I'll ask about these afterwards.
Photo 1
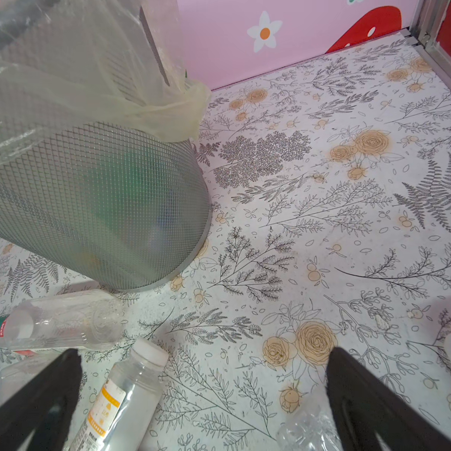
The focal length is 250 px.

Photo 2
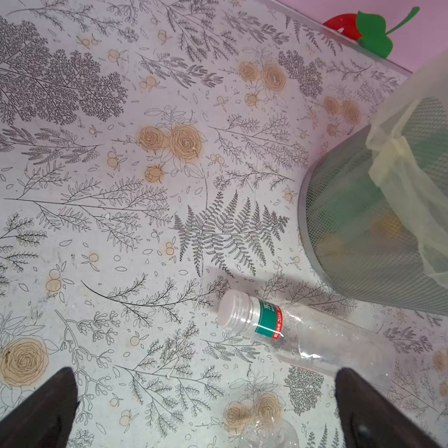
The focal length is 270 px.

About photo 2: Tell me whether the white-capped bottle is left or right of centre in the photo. Right
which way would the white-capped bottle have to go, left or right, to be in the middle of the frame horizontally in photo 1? Right
